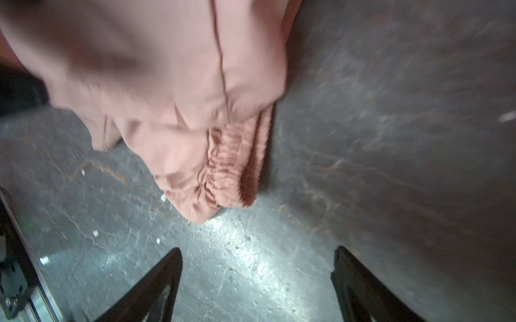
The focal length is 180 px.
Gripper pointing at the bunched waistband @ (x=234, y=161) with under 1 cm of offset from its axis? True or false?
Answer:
false
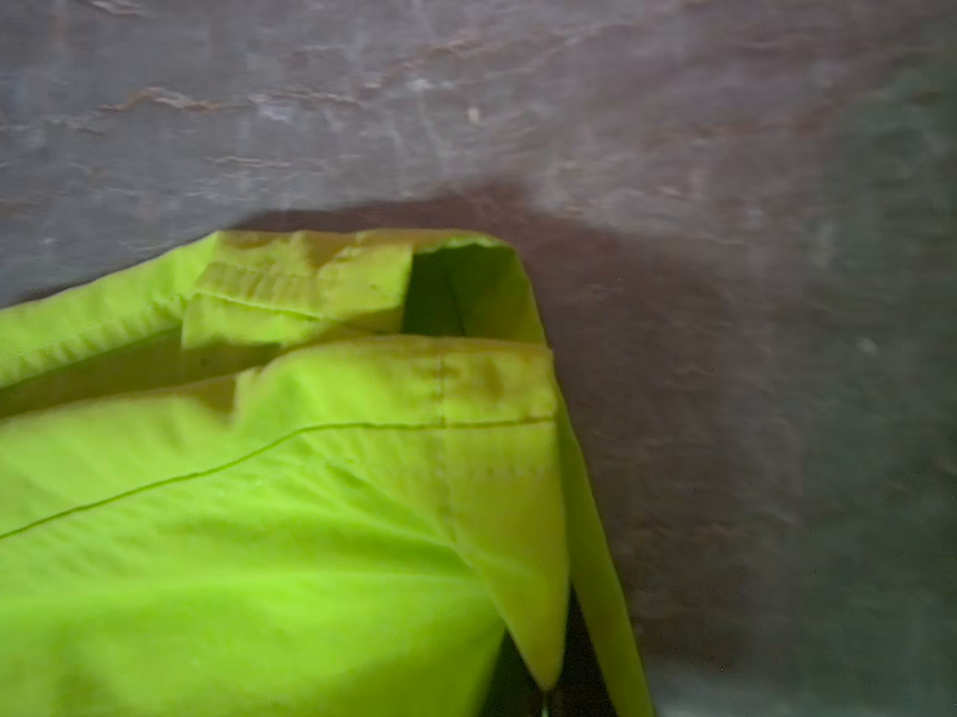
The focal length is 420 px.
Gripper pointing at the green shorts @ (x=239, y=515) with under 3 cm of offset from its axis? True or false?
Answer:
false
